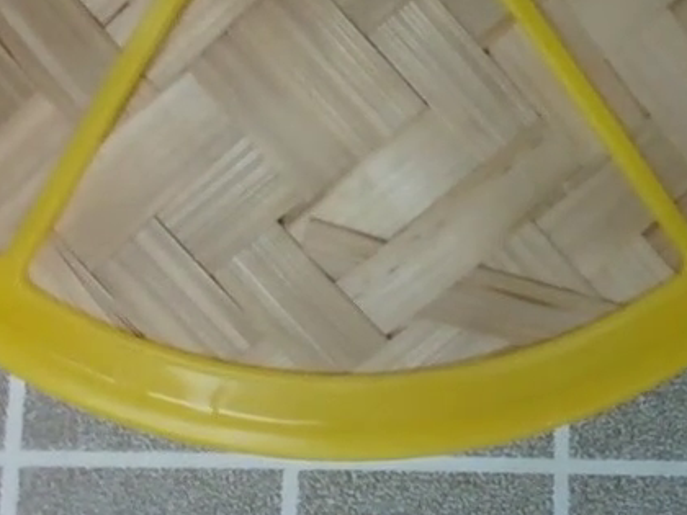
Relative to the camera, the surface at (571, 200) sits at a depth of 0.234 meters.
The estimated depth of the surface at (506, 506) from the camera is 0.251 meters.
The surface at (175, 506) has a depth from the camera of 0.255 meters.
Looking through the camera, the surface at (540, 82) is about 0.233 meters away.
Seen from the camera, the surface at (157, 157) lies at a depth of 0.238 meters.
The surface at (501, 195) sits 0.233 meters from the camera.
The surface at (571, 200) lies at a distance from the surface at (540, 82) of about 0.019 meters.
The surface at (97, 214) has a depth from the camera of 0.240 meters.
